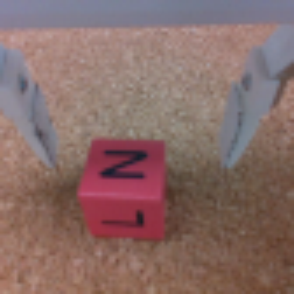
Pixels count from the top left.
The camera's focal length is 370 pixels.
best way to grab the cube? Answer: Center the open jaws over it, lower them, and close gently on its left and right sides.
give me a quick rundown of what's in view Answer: A single reddish block with black letter-like markings sits on a speckled tan, cork-like surface. Two grey gripper fingers reach in from the left and right edges, open and not touching the block. A plain grey band runs along the top of the view.
Looking at this photo, is the pink block at x=124, y=190 or the cork tabletop at x=159, y=54 farther from where the picture was taken? Answer: The cork tabletop.
Does the width of the pink block at x=124, y=190 exceed 2 cm? Answer: Yep.
